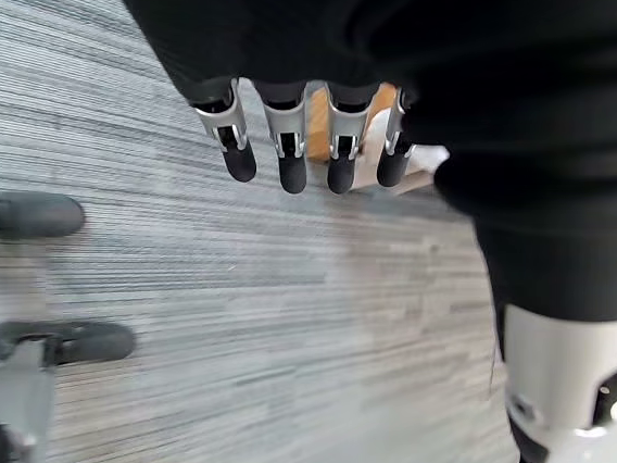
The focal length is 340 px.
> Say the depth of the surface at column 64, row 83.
500 mm
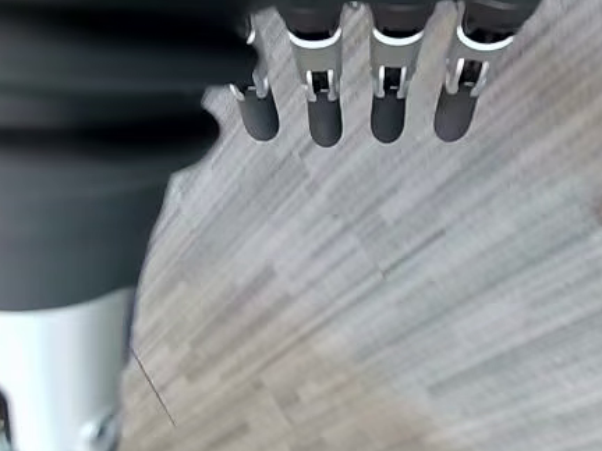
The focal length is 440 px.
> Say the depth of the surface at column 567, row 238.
545 mm
